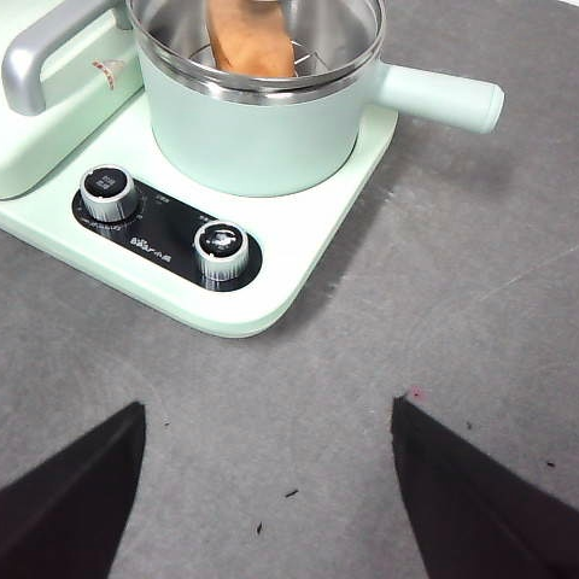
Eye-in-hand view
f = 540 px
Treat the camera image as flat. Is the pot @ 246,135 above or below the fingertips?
above
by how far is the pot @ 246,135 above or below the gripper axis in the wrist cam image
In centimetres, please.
up by 3.9
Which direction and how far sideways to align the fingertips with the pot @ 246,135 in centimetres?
left by 1.3
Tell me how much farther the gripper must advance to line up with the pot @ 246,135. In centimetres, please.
23.3
